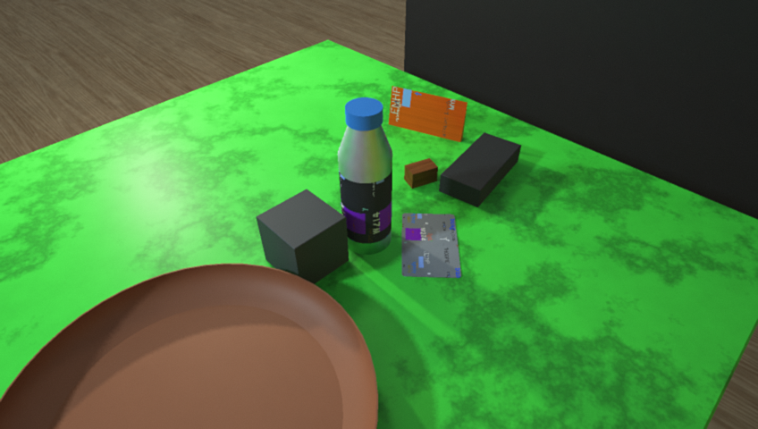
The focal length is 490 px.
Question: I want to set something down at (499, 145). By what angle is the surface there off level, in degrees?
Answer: 0

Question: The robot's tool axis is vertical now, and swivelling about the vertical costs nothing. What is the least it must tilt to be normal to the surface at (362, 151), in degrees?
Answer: 70

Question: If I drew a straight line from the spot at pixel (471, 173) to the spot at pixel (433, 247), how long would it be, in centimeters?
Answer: 10

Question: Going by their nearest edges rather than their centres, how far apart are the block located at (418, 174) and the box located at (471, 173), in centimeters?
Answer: 1

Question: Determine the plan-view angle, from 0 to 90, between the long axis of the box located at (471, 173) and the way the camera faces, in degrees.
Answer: 36

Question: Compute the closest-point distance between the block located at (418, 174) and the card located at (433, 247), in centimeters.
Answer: 4

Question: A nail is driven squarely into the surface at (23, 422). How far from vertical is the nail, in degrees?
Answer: 36

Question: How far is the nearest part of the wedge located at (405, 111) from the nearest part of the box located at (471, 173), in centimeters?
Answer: 3

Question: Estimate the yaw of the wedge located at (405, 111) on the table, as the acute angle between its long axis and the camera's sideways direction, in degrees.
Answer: 26

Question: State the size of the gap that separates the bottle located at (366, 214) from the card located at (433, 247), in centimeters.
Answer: 1

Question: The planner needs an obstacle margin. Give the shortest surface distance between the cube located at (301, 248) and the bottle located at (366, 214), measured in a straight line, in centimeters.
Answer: 1

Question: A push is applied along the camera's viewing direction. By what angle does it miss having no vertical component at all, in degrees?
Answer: 42

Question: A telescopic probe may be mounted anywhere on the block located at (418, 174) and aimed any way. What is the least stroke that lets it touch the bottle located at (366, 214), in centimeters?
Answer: 7

